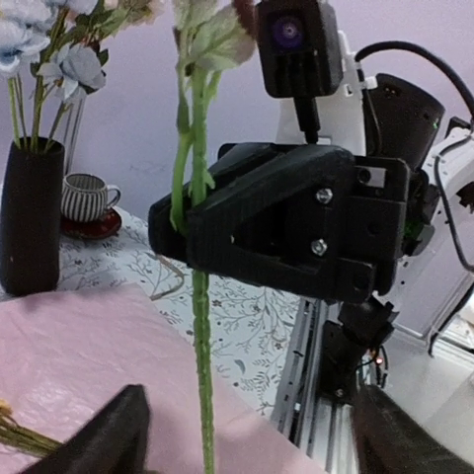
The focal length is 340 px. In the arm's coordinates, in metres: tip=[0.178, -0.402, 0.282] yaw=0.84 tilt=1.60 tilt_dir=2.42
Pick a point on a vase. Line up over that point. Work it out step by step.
Vase: at (32, 216)
Where the gripper would land: below the image
Offset right in the image ≈ -0.232 m
Offset up in the image ≈ 0.268 m
Image right, in the arm's axes = (cos(yaw), sin(yaw)) = (cos(0.84), sin(0.84)) = (0.667, 0.745)
Image up, in the arm's axes = (-sin(yaw), cos(yaw)) = (-0.745, 0.667)
Move = offset right × image right + offset up × image up = -0.232 × (0.667, 0.745) + 0.268 × (-0.745, 0.667) = (-0.354, 0.006) m
Target = tip + move = (0.178, -0.402) + (-0.354, 0.006) = (-0.176, -0.396) m
Distance to move = √((-0.354)² + 0.006²) = 0.354 m
Lined up before the move (within 0.02 m)? 0.354 ≥ 0.02, so no
